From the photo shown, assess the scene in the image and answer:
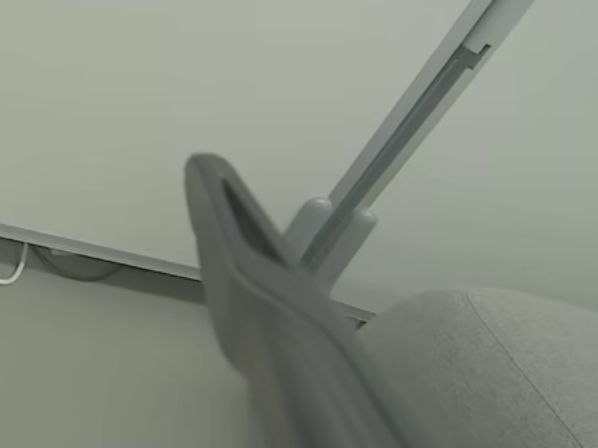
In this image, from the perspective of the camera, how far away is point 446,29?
2.794ft

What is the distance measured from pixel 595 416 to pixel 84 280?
0.60m

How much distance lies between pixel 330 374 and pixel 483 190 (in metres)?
1.02

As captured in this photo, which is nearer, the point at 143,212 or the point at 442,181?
the point at 143,212

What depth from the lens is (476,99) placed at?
3.098 ft

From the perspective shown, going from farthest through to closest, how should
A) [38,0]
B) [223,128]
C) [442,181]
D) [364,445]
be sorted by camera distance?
[442,181]
[223,128]
[38,0]
[364,445]

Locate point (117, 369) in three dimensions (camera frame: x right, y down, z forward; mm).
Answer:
(-221, 185, 833)

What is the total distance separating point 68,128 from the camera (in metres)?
0.73

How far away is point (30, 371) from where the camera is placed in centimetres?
74.6

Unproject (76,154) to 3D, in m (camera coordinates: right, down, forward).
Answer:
(-0.257, -0.080, 0.760)

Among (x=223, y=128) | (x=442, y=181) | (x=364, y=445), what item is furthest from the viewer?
(x=442, y=181)

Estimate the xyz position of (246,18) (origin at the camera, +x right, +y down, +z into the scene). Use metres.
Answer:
(-0.052, -0.228, 0.735)

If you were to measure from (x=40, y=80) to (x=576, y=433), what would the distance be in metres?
0.57

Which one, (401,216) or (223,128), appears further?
(401,216)

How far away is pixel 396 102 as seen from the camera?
2.950 ft

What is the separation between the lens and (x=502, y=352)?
0.65 metres

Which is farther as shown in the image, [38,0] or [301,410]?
[38,0]

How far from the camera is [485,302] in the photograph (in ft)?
2.33

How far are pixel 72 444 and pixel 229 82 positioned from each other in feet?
1.45

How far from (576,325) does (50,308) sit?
22.46 inches

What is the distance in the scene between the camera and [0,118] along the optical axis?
0.69 meters

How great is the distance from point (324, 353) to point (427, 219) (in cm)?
100.8

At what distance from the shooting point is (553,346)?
2.192 feet
